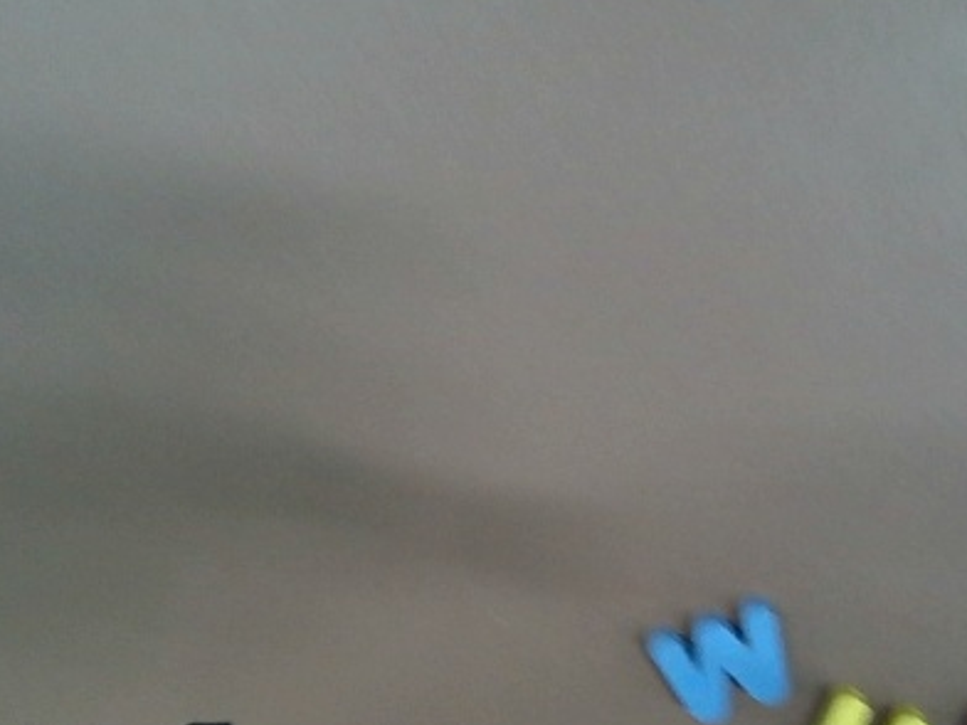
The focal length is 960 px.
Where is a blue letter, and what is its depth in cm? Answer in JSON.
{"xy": [751, 659], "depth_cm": 29.1}
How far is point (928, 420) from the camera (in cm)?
27.5
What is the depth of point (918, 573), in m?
0.286
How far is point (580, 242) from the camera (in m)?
0.266
